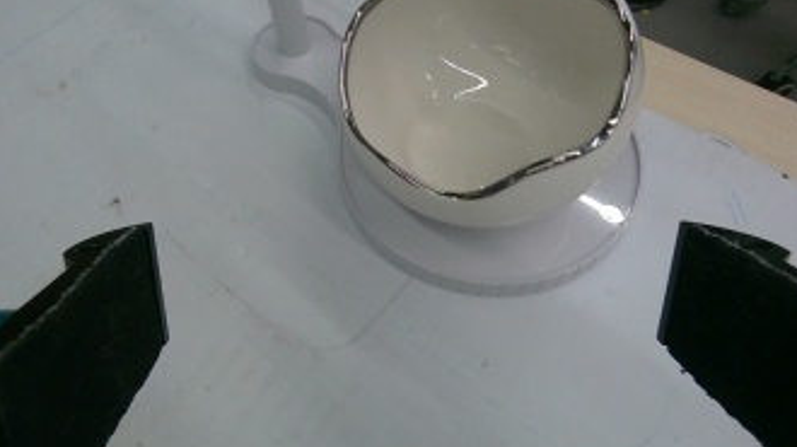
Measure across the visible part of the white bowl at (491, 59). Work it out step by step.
Actual span ~ 12.5 cm
Edges: (341, 80), (641, 80)
Span in the image = 641 - 341 = 300 px
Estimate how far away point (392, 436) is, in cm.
23.9
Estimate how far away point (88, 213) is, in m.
0.309
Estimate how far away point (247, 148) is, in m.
0.324
